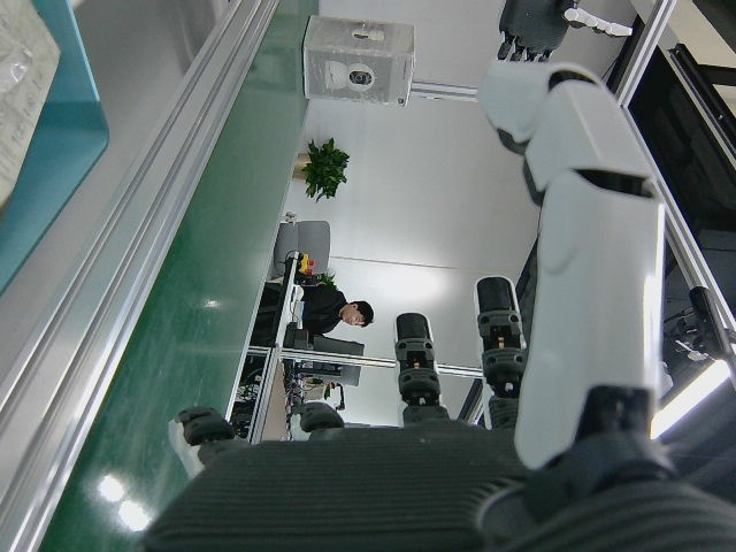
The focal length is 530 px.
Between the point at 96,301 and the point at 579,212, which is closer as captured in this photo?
the point at 579,212

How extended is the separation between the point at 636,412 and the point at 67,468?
244 mm

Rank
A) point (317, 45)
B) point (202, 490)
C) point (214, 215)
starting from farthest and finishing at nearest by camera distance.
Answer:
1. point (317, 45)
2. point (214, 215)
3. point (202, 490)

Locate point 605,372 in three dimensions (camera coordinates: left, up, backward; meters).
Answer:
(-0.040, -0.016, -0.090)

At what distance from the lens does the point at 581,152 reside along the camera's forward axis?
103 mm

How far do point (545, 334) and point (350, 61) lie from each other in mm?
1070

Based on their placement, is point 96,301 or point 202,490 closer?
point 202,490

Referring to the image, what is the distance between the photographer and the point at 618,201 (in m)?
0.10

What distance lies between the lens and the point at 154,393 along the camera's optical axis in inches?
13.45

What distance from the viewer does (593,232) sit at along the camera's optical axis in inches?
3.80

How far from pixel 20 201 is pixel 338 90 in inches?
31.89

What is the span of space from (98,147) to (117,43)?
0.30m

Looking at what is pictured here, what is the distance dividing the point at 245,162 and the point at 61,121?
164 mm

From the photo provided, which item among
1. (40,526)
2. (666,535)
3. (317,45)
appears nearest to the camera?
(666,535)

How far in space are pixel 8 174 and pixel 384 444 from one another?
343 mm

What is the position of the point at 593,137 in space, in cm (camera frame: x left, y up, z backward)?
(-4.4, 2.8, -10.4)

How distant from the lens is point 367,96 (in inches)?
44.05

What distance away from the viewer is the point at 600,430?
3.46 inches

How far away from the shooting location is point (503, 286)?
0.26 m

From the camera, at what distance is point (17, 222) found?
1.188 feet

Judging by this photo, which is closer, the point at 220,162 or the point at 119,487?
the point at 119,487

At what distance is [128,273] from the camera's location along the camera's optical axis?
30.7cm

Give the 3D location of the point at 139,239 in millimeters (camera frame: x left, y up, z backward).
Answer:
(139, 24, -323)
